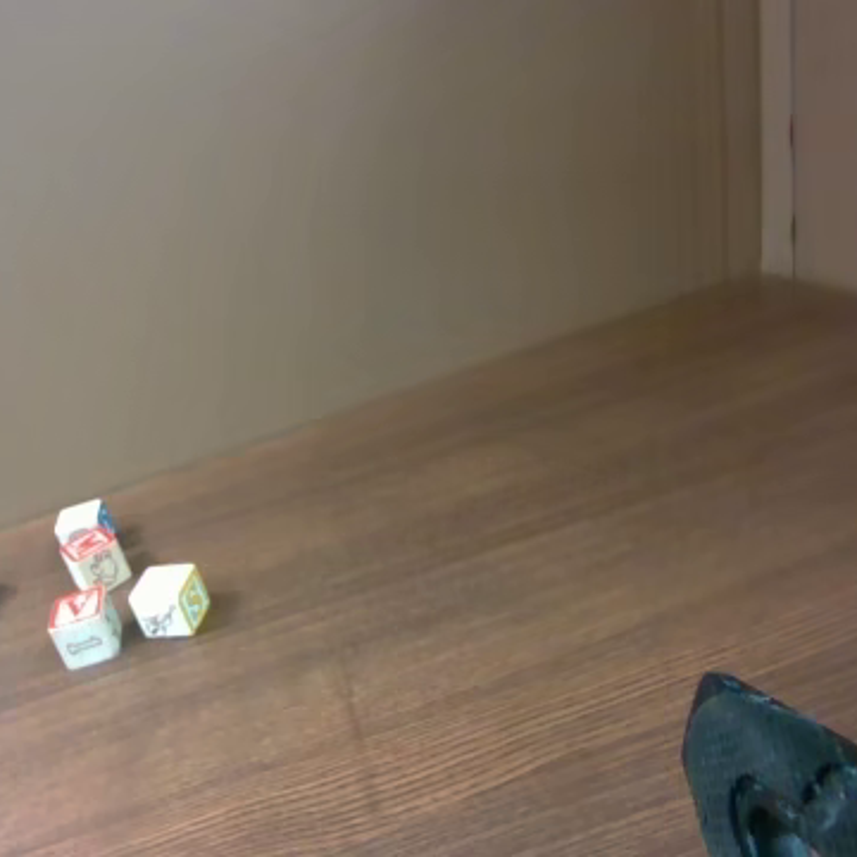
### Quick one: is the pale cube located at <170, 598> under 0.03 m wide?
No

### I want to know how far the pale cube located at <170, 598> is from the camera. Tell me briefly.
Looks like 0.423 m.

